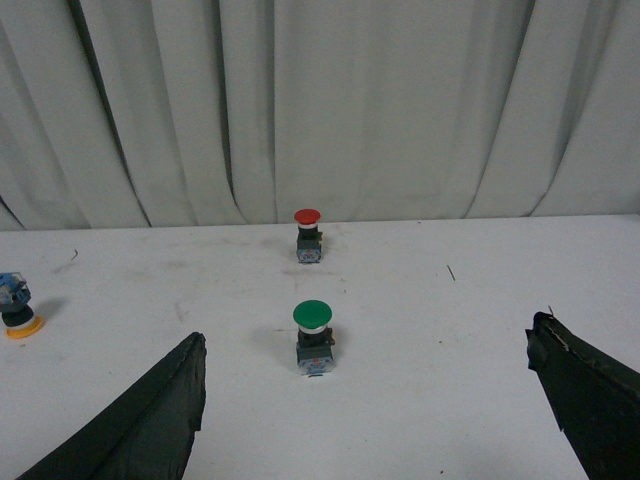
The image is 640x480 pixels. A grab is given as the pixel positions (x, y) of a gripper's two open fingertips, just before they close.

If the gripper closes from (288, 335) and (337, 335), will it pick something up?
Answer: Yes

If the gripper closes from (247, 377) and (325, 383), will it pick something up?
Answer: No

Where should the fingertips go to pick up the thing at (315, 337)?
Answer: [[284, 337], [342, 333]]

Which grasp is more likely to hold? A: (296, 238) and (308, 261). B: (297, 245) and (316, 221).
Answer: B

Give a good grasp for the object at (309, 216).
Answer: [[281, 232], [335, 233]]

